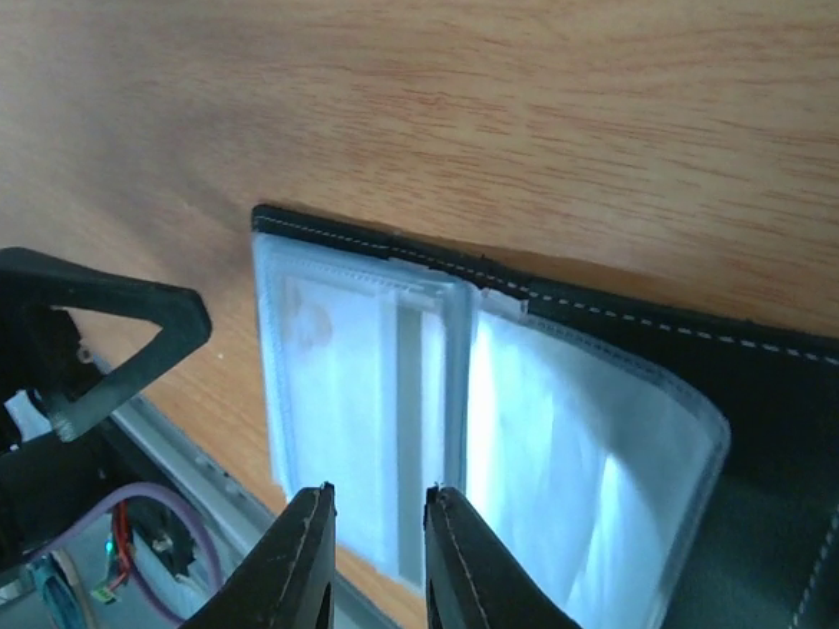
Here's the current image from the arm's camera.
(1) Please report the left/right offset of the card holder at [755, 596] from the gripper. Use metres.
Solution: right 0.066 m
